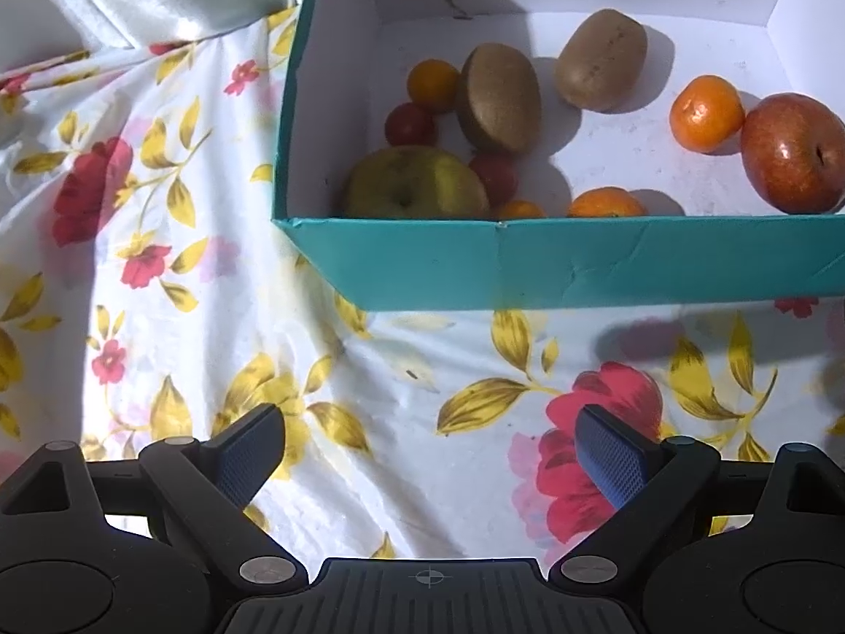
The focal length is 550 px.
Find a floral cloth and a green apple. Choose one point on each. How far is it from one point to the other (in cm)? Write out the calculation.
Floral cloth: pixel (63, 251), depth: about 32.6 cm
Green apple: pixel (407, 182), depth: about 24.0 cm
Offset across the image: about 25.1 cm
Depth offset = 32.6 - 24.0 = 8.6 cm
Distance = sqrt(offset across the image^2 + depth offset^2) = sqrt(25.1^2 + 8.6^2) = 26.5 cm
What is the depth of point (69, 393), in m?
0.296
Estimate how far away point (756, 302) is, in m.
0.251
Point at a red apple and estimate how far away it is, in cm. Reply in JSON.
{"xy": [796, 146], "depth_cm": 22.2}
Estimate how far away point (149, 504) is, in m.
0.083
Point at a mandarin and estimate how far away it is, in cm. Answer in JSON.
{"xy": [707, 113], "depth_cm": 24.9}
